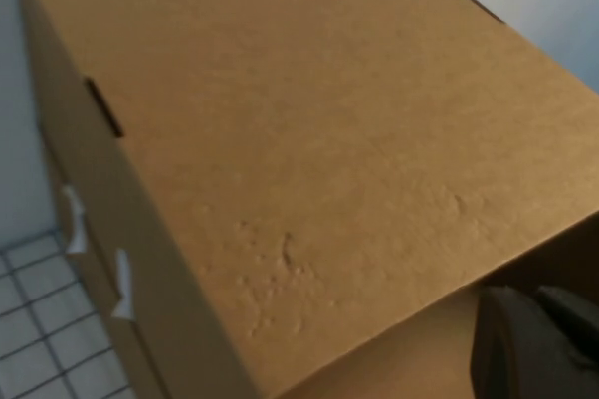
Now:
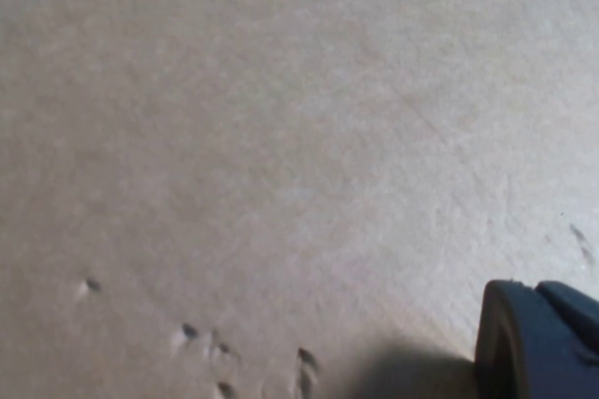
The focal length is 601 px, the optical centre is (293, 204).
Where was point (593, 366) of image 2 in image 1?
on the gripper
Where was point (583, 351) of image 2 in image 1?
on the gripper
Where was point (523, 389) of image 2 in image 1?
on the gripper
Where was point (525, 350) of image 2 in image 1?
on the gripper
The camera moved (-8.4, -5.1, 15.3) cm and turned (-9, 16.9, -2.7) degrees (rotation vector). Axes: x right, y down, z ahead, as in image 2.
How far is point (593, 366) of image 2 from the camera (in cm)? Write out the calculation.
In image 1: it moves with the camera, so can't triangulate
Depth ≈ 8.3 cm
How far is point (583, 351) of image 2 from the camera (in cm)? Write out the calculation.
In image 1: it moves with the camera, so can't triangulate
Depth ≈ 8.8 cm
